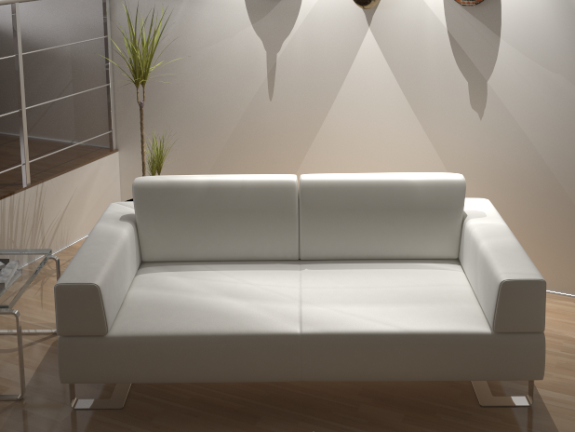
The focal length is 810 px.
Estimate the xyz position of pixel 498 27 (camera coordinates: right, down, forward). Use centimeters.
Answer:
(103, -91, 389)

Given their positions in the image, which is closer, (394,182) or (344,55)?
(394,182)

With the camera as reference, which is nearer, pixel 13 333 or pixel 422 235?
pixel 422 235

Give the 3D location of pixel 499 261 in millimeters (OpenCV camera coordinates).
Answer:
(793, 162, 3154)

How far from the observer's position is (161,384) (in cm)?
352

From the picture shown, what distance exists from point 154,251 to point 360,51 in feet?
4.98

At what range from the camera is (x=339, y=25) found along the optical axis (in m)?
4.25

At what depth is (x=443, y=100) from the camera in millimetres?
4138

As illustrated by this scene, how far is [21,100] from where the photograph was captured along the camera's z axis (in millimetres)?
4344

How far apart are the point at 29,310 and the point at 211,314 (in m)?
1.36

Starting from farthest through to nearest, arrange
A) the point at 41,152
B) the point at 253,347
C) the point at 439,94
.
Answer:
the point at 41,152 > the point at 439,94 > the point at 253,347

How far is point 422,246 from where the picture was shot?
11.9ft

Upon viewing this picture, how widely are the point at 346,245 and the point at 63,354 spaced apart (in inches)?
48.5

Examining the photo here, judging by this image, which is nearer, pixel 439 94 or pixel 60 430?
pixel 60 430

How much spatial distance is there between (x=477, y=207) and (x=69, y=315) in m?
1.79

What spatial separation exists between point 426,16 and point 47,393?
2.43 meters

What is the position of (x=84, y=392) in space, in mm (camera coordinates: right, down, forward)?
(-813, 686, 3476)

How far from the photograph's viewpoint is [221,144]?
4.81 meters

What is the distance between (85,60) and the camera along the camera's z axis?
5064 mm

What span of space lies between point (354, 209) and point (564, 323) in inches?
45.7

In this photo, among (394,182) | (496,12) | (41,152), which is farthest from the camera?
(41,152)

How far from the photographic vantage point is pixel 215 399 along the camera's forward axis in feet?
11.2

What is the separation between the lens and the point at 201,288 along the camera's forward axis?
3.40m
